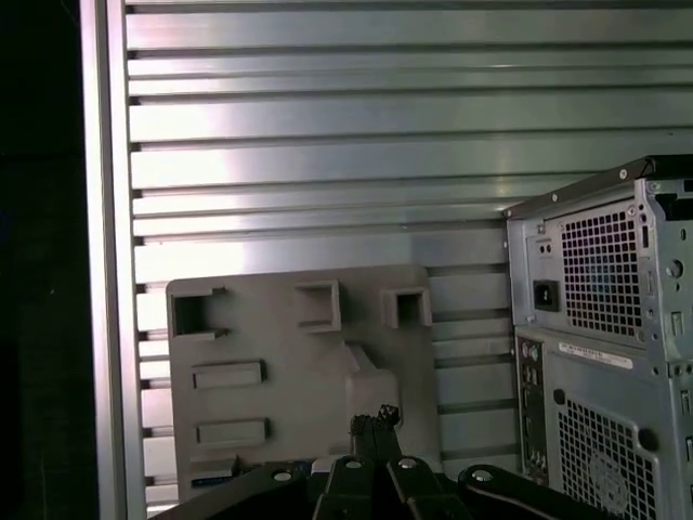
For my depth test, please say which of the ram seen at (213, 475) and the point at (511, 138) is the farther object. the point at (511, 138)
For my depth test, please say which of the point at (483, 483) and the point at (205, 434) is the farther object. the point at (205, 434)
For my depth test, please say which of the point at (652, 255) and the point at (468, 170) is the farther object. the point at (468, 170)
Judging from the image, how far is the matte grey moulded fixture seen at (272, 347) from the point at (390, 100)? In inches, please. 9.2 inches
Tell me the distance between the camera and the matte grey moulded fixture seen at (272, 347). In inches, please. 13.9 inches
